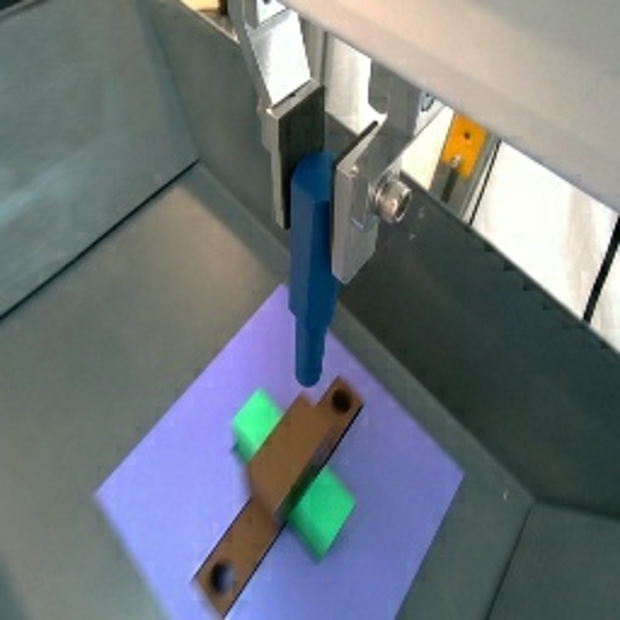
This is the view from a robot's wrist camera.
Give a pixel on any board, and its distance along the optical axis in inches.
x=282, y=483, 10.0 inches
Of the two, the point at x=473, y=71 and the point at x=558, y=197, which is closest to the camera?
The point at x=473, y=71.
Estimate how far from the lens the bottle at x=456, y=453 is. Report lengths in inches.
I can't find the bottle in this picture.
